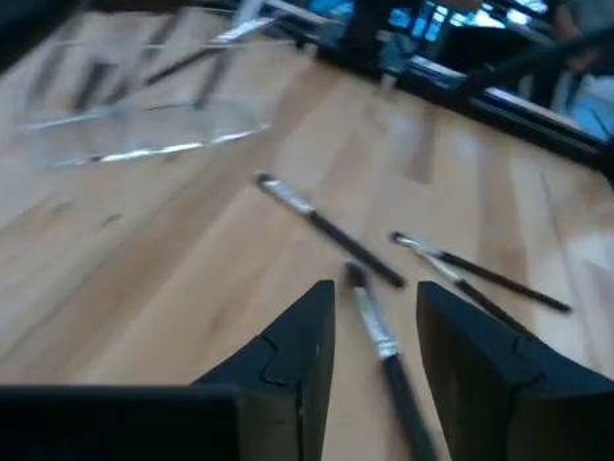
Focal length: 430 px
left or right to line up w/ the black-handled makeup brush @ (403, 397)? Tell me briefly. -> My answer: right.
Quick check: fingertips to the silver ferrule @ (382, 336), along the approach axis, how far? No need to be exact. Tell me briefly. -> 5in.
How much approach distance remains between the fingertips and the black-handled makeup brush @ (403, 397)? No need to be exact. Tell me briefly. -> 3in.
You're trying to reach the silver ferrule @ (382, 336). Move left or right? Tell me briefly. -> Hmm, right.
